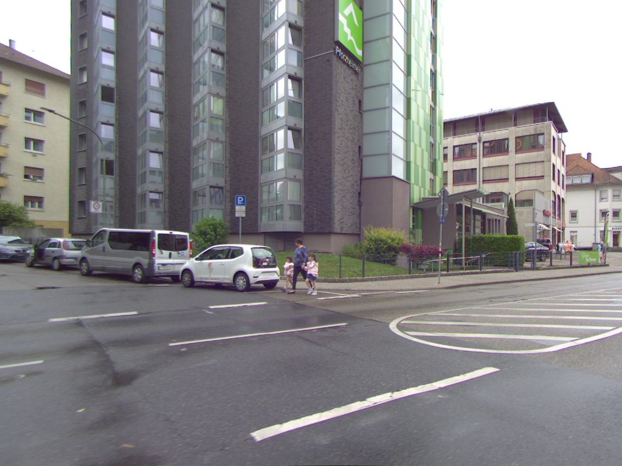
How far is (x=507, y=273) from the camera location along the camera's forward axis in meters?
16.6

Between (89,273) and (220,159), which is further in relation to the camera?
(220,159)

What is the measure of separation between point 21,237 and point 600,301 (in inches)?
1372

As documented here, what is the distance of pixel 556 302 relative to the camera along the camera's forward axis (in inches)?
346

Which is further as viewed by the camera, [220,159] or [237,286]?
[220,159]

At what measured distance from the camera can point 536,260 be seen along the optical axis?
2363cm

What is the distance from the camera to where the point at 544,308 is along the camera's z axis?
7958 mm

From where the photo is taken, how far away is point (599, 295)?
9929 mm

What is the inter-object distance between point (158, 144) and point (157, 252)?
48.5ft

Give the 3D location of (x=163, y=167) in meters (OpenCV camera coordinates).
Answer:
(-9.98, -4.32, 26.89)

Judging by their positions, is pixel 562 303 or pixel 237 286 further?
pixel 237 286

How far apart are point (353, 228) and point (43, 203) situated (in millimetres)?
38541

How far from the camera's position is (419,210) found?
2589cm

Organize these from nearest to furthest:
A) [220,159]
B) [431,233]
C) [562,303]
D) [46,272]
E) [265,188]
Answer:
[562,303] < [46,272] < [265,188] < [220,159] < [431,233]

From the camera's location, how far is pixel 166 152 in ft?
87.1

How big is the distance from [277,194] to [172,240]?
6.90m

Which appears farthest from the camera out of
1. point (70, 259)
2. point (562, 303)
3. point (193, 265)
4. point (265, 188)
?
point (265, 188)

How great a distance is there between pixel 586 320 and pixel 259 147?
1878 cm

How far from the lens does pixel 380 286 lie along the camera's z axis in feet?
42.7

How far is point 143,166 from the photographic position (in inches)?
1062

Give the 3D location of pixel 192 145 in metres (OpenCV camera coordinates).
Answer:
(-7.55, -5.37, 25.14)

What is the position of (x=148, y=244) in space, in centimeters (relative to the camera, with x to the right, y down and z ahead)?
(-580, 38, 1422)

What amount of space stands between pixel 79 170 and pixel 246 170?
18622 millimetres
